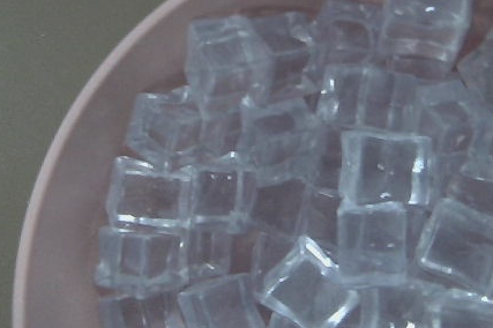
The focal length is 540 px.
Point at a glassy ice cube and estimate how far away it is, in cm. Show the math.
Location: (305, 290)
Endpoints: (279, 264), (341, 319)
Span in pixels = sqrt((341 - 279)^2 + (319 - 264)^2) = 83 px
Actual span: about 2.6 cm
Depth = focal length * actual span / span in pixels = 540 * 2.6 / 83 = 16.9 cm
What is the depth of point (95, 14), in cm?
26.0
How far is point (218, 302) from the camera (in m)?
0.175
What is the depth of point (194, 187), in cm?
17.2
